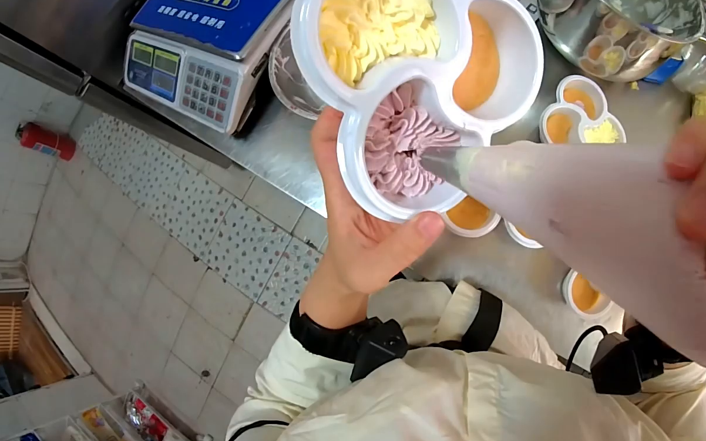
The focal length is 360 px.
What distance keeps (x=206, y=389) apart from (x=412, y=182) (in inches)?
58.57

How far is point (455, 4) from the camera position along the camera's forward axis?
15.0cm

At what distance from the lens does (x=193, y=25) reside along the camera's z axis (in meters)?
0.474

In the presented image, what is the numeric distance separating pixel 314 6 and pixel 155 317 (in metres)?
1.580

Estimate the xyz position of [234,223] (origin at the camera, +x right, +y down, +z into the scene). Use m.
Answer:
(-0.466, 0.008, 1.364)

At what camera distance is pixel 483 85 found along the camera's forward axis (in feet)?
0.678

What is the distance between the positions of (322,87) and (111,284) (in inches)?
67.66

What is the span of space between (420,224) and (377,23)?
107 millimetres

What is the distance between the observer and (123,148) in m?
1.481

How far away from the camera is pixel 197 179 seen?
1397 mm

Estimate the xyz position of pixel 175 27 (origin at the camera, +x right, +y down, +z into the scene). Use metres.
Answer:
(-0.302, -0.317, 0.483)

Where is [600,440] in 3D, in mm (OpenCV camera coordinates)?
(145, 134, 149)

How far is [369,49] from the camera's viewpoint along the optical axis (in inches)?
6.41

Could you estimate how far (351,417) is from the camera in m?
0.192

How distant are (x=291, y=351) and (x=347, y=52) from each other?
23.4 centimetres

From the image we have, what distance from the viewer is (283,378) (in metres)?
0.295

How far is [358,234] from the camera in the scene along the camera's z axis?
0.207 meters

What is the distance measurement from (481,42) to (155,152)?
161.7 cm
